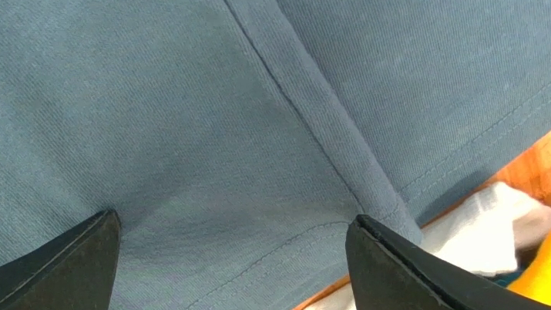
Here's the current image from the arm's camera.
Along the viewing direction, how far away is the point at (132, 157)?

0.138 m.

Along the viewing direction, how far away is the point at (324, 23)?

0.139 m.

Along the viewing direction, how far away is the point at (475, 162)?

0.186 m.

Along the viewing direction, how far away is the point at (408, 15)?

0.145 m.

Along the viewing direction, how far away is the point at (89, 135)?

0.131 m.

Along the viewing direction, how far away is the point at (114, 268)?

0.143 m.

